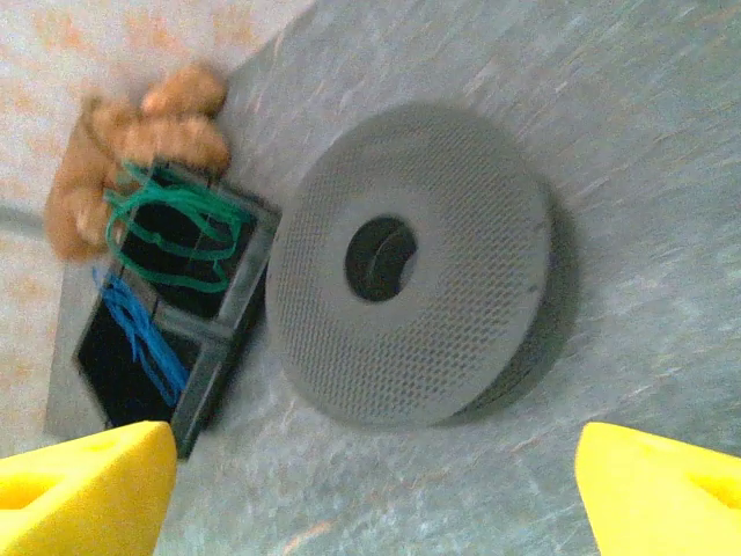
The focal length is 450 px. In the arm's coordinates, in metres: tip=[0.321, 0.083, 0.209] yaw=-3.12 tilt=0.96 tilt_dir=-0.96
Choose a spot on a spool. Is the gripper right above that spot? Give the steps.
Spool: pixel (463, 291)
Where the gripper would land: (603, 424)
Gap right in the image: about -0.043 m
Gap up in the image: about 0.067 m
Image right, in the arm's axes = (cos(yaw), sin(yaw)) = (cos(-3.12), sin(-3.12)) = (-1.000, -0.022)
Image up, in the arm's axes = (-sin(yaw), cos(yaw)) = (0.022, -1.000)
Move = gap right * image right + gap up * image up = -0.043 * (-1.000, -0.022) + 0.067 * (0.022, -1.000) = (0.044, -0.066) m
New position = tip + move = (0.321, 0.083) + (0.044, -0.066) = (0.365, 0.017) m
Distance to move = sqrt(0.044^2 + (-0.066)^2) = 0.079 m
Lined up (within 0.02 m)? 0.079 >= 0.02, so no
